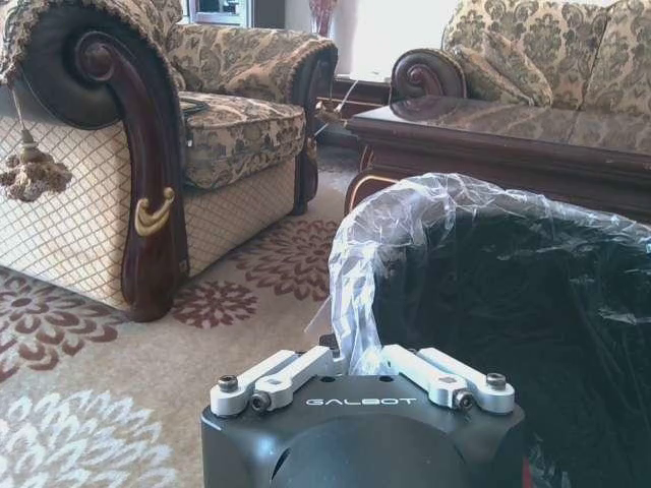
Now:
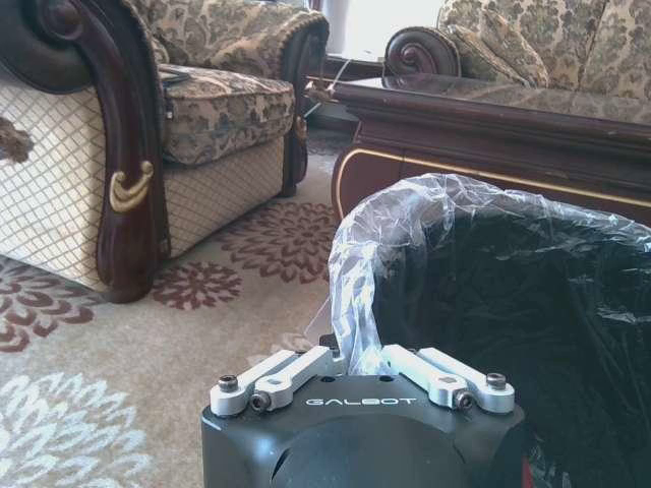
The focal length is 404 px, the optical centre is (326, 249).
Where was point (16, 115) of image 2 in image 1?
[49, 147]
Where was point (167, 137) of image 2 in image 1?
[187, 164]
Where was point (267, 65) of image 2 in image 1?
[278, 90]
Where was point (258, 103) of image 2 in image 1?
[272, 128]
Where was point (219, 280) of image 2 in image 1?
[235, 298]
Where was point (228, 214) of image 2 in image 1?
[243, 233]
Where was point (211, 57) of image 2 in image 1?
[225, 83]
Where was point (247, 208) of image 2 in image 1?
[261, 228]
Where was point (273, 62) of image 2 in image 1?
[284, 87]
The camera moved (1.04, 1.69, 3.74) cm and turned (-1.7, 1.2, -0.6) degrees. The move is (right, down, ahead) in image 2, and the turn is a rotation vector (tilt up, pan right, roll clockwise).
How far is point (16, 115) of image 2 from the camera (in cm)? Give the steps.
Same point in image 1: (49, 147)
Lens distortion: small
With the camera's turn undone = (49, 147) rotated by (1.7, -1.2, 0.6) degrees = (35, 130)
Disparity in x = 35 - 16 = 19 px
Pixels from centre = 35 - 326 = -291 px
Depth = (focal length * move right - pixels from centre * move ahead) / disparity = (404 * 1.04 - (-291) * 3.74) / 19 = (420.16 - (-1088.34)) / 19 = 1508.5 / 19 = 79.4 cm
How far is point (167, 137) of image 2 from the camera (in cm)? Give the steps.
Same point in image 1: (187, 164)
Lens distortion: small
With the camera's turn undone = (187, 164) rotated by (1.7, -1.2, 0.6) degrees = (177, 149)
Disparity in y = 149 - 137 = 12 px
Pixels from centre = 149 - 249 = -100 px
Depth = (focal length * move down - pixels from centre * move ahead) / disparity = (404 * 1.69 - (-100) * 3.74) / 12 = (682.76 - (-374)) / 12 = 1056.76 / 12 = 88.1 cm
